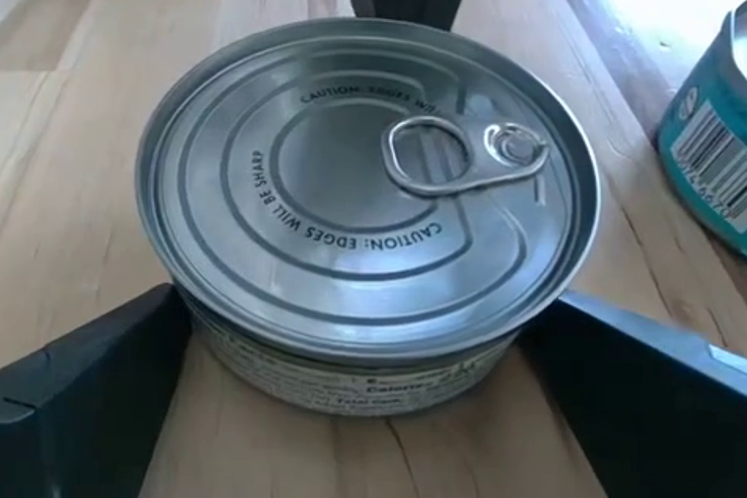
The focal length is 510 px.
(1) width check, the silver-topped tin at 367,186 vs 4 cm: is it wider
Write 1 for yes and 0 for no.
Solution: 1
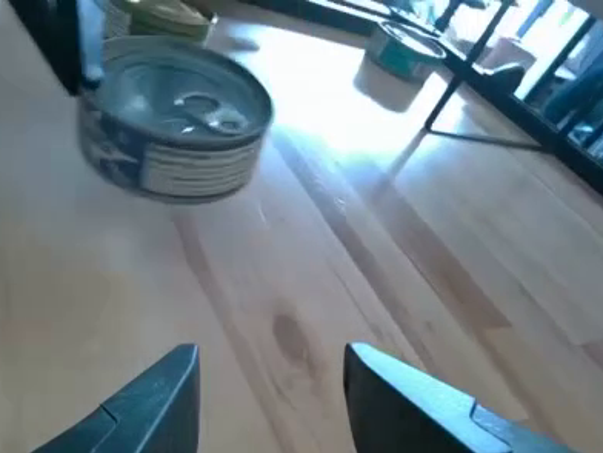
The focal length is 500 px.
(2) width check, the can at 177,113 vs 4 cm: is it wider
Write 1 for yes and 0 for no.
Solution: 1
